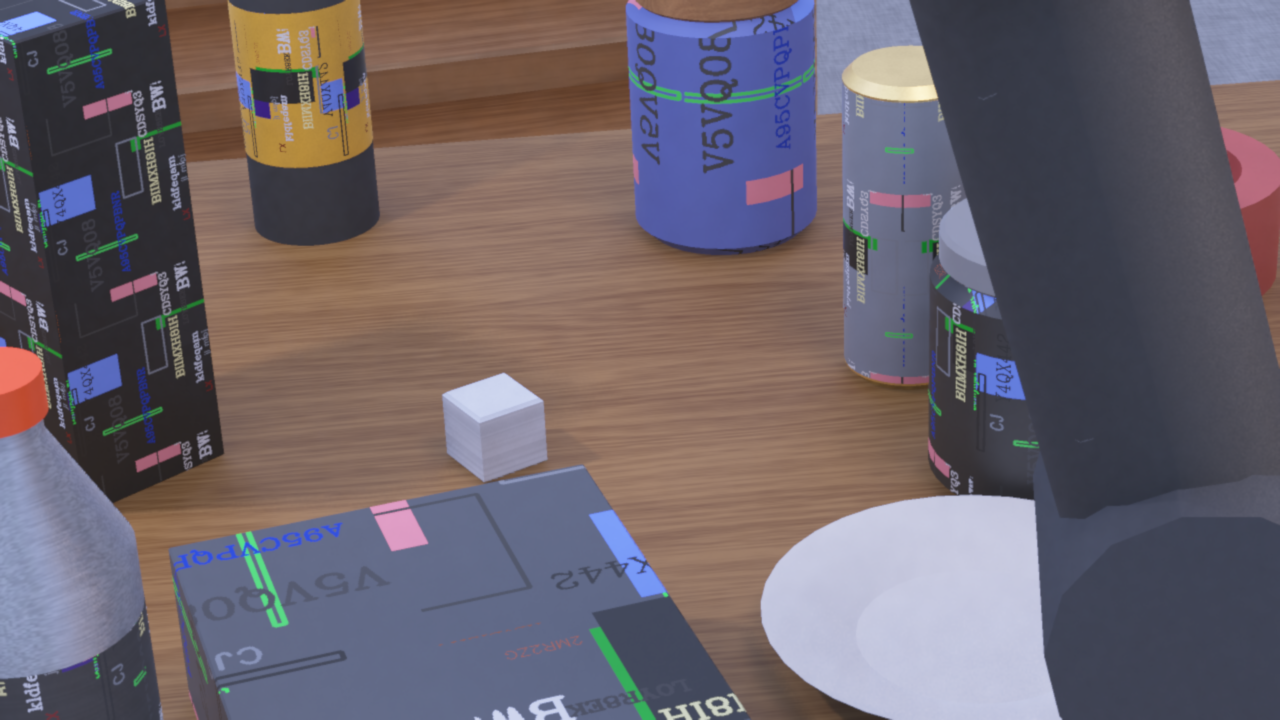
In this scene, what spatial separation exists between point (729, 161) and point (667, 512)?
230 millimetres

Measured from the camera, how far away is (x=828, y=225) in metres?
1.257

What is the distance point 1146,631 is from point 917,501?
1.005 feet

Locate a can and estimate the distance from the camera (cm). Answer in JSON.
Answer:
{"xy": [892, 212], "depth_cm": 107.0}

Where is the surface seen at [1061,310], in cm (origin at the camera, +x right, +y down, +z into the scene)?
(10.6, -1.2, 67.3)

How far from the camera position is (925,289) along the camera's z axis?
3.559 feet

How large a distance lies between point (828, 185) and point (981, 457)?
12.57 inches

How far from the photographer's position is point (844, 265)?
1.105 metres

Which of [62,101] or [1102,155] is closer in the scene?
[1102,155]

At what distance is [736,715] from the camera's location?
2.636ft

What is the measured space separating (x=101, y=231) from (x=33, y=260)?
0.027 m

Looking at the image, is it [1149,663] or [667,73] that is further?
[667,73]

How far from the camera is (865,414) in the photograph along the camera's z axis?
1.093 meters

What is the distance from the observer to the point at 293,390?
1.133m

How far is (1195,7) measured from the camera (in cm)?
325.6

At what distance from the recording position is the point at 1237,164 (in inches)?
46.75

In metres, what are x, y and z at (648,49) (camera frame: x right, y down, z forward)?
(0.004, -0.138, 1.197)

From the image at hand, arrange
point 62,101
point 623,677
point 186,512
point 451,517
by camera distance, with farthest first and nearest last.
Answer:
point 186,512 > point 62,101 > point 451,517 > point 623,677
